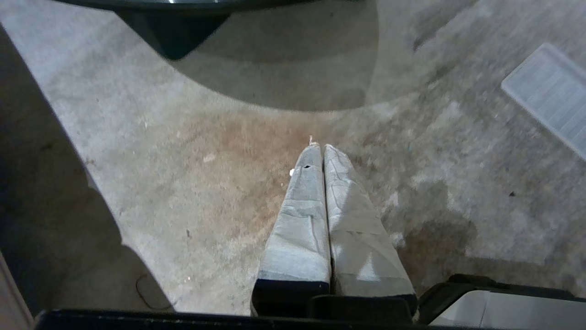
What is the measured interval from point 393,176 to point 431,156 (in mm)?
102

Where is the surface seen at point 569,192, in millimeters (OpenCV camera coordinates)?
(616, 50, 653)

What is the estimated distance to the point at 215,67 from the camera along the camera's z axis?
721mm

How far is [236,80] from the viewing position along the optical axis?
28.05 inches

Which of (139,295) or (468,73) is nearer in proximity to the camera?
(139,295)

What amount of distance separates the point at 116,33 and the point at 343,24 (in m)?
0.577

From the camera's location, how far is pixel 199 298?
0.599 metres

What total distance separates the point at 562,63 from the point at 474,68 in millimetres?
221

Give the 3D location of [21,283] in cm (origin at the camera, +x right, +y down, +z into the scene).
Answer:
(-56.0, 23.2, 60.6)

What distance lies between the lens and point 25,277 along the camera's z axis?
0.609 meters

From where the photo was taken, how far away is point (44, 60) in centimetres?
72.4

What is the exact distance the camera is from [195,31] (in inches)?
26.92

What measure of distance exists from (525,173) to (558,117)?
17.3cm

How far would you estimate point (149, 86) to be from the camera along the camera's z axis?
2.324ft

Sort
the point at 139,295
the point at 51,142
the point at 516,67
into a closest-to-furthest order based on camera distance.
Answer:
the point at 139,295 < the point at 51,142 < the point at 516,67

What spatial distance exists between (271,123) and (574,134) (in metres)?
0.707

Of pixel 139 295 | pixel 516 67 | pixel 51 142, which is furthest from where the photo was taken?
pixel 516 67

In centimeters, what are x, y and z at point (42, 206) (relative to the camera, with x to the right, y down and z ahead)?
(-55.1, 8.0, 64.2)

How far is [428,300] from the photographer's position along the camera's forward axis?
416 mm

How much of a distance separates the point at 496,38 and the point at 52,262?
1.162 metres

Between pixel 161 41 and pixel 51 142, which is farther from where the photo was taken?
pixel 51 142

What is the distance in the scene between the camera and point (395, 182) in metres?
0.656

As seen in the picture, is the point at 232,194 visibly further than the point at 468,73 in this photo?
No
